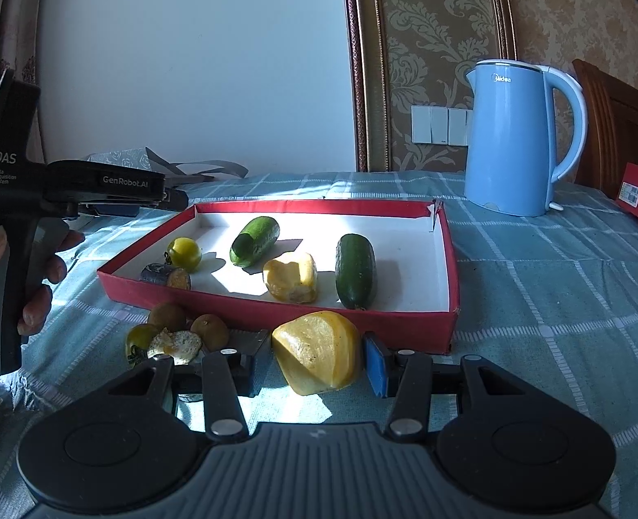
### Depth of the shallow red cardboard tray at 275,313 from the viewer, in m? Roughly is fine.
0.19 m

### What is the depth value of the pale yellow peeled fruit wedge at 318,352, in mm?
121 mm

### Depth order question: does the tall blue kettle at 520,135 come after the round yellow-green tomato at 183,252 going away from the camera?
yes

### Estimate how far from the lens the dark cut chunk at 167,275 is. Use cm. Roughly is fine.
22 cm

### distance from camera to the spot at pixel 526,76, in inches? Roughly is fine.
12 in

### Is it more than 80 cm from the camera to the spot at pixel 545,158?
no

